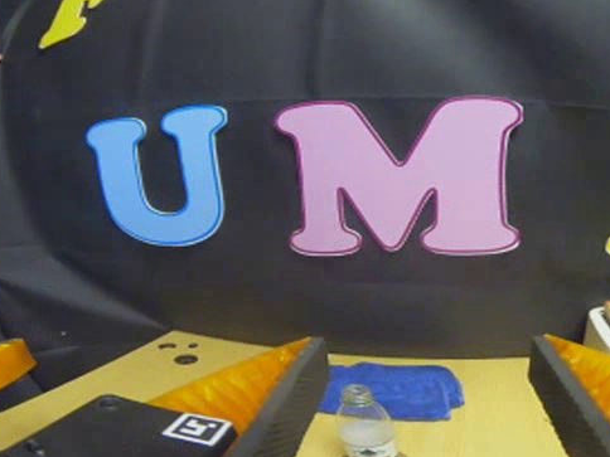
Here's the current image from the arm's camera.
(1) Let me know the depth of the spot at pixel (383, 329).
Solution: 69.7 centimeters.
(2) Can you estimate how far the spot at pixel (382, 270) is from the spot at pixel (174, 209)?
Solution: 40.2 centimeters.
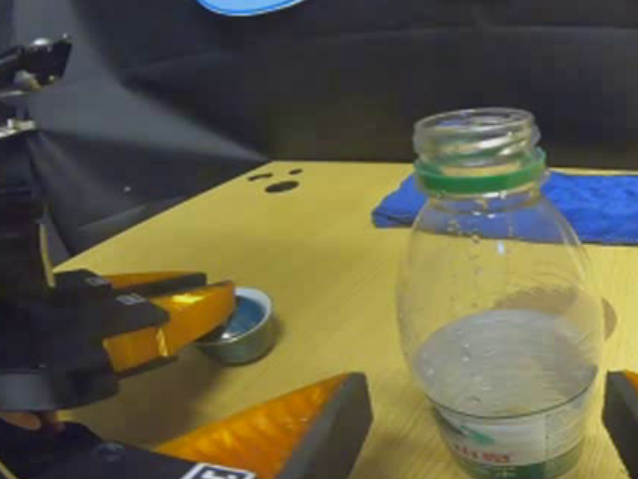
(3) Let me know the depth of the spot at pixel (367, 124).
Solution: 67.9 centimeters.
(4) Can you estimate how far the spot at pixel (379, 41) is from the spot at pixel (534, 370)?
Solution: 56.4 centimeters.
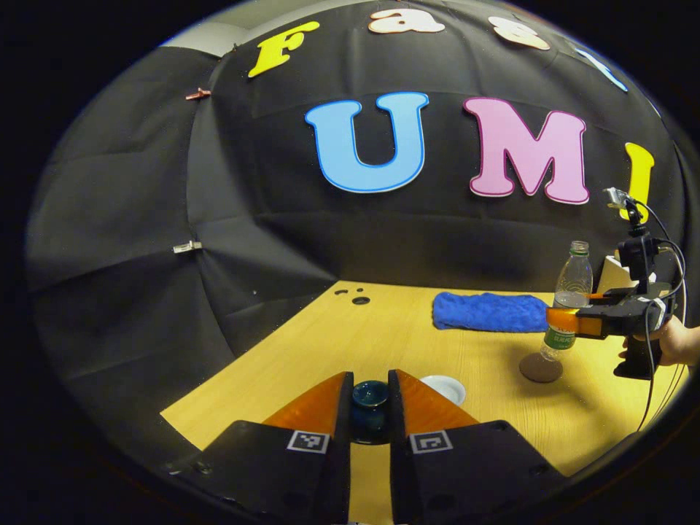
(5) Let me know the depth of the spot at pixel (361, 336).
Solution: 51.4 centimeters.
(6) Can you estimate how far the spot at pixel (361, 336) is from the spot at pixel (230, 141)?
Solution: 82.6 centimeters.
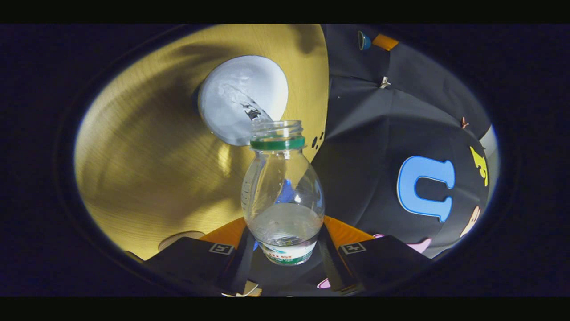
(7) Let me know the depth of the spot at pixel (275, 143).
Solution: 7.8 centimeters.
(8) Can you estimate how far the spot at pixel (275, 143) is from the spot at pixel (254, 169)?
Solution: 2.4 centimeters.
